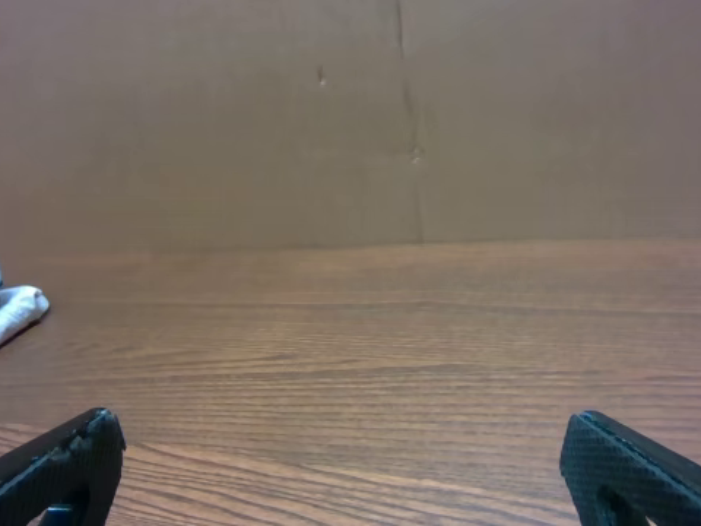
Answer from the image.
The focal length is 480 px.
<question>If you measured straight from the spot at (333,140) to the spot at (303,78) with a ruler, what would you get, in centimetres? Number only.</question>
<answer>8.4</answer>
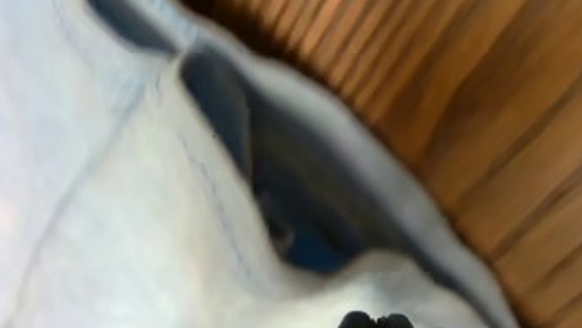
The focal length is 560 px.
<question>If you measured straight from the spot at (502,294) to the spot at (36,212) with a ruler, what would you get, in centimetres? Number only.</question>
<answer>11.3</answer>
